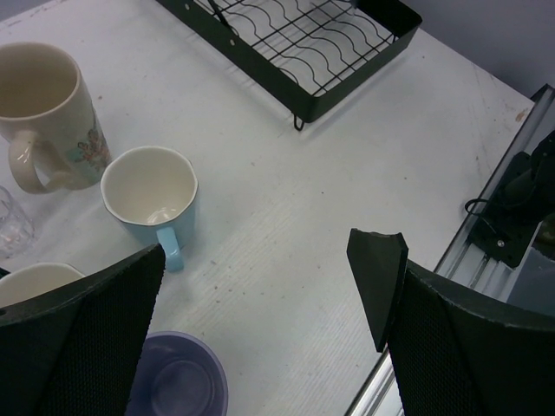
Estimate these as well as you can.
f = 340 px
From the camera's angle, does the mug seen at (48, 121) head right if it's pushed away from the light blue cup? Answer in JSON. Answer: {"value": "no"}
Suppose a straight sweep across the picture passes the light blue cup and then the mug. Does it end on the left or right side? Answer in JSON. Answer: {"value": "left"}
